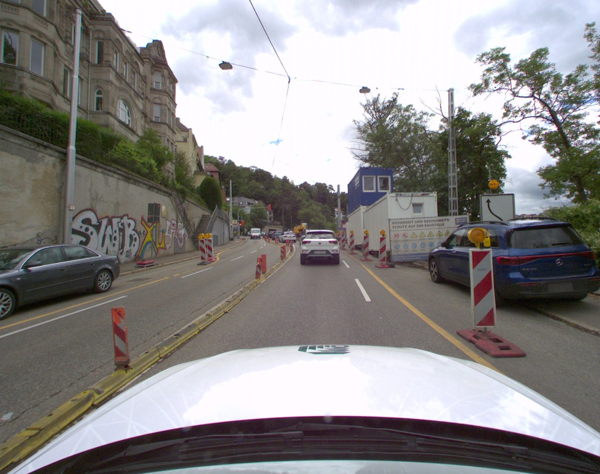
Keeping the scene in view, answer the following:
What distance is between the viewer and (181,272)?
1304 centimetres

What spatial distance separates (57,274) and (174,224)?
14578 mm

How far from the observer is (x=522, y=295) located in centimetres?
519

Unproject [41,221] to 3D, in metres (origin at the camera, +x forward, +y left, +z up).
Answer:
(11.25, 8.78, 0.53)

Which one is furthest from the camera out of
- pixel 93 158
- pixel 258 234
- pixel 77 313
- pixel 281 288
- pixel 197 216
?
pixel 258 234

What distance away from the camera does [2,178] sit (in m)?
9.95

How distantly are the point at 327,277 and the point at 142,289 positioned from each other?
5.42 metres

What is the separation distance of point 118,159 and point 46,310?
44.3 feet

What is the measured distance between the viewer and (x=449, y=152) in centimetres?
1676

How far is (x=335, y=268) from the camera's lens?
12432 millimetres

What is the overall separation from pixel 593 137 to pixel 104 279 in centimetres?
1904

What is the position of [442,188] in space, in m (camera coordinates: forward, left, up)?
(18.46, -8.76, 2.91)

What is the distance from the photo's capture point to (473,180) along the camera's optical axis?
19931 mm

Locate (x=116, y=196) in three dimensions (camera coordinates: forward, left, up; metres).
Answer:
(15.23, 8.55, 1.90)

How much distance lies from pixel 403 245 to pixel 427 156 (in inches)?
520

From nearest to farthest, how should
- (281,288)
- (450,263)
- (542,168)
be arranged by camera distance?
1. (450,263)
2. (281,288)
3. (542,168)

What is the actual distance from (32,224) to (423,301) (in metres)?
12.5

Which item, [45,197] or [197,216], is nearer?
[45,197]

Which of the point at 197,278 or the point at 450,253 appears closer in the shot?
the point at 450,253

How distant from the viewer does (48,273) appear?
7.33m

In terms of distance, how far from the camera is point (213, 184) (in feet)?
129

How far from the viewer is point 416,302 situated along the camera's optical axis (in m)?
6.46

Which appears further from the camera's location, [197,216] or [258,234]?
[258,234]
